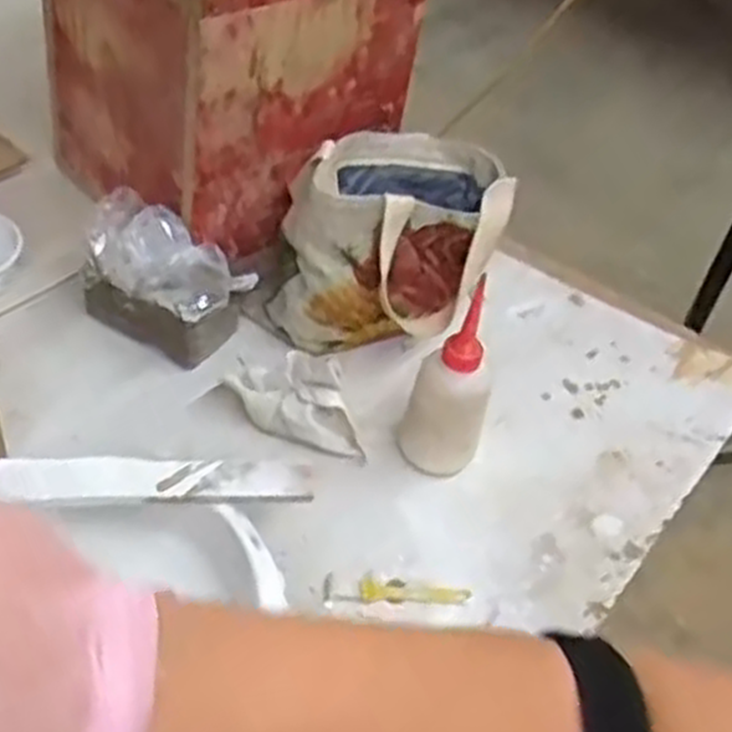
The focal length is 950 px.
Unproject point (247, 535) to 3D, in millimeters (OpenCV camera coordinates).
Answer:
(-73, 105, 593)

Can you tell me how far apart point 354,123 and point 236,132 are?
0.437 ft

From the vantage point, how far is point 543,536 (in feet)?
2.381

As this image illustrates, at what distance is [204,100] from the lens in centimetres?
74.2

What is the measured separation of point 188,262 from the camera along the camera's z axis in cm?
80.6

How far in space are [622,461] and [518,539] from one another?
0.125 meters

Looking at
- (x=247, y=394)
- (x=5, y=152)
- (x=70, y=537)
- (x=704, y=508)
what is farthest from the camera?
(x=704, y=508)

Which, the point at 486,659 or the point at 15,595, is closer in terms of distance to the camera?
the point at 15,595

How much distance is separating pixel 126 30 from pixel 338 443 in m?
0.383

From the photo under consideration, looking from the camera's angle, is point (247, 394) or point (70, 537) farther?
point (247, 394)

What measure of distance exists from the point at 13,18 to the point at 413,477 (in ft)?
2.538

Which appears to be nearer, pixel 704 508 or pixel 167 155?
pixel 167 155

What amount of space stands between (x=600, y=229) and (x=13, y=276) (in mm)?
1452

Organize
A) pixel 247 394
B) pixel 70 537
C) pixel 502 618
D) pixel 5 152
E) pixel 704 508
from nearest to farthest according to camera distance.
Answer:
pixel 70 537
pixel 502 618
pixel 247 394
pixel 5 152
pixel 704 508

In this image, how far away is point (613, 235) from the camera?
2015 mm

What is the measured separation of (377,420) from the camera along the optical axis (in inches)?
31.31

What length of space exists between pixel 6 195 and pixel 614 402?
2.033 feet

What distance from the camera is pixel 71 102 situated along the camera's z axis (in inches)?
35.06

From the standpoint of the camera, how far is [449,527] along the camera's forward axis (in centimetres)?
72.9

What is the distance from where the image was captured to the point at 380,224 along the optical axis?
2.506ft

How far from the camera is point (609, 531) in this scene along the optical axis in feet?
2.386

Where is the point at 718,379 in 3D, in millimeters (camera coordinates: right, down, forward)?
(317, 12, 867)

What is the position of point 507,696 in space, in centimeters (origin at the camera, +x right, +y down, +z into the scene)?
(4.2, 9.7, 28.8)
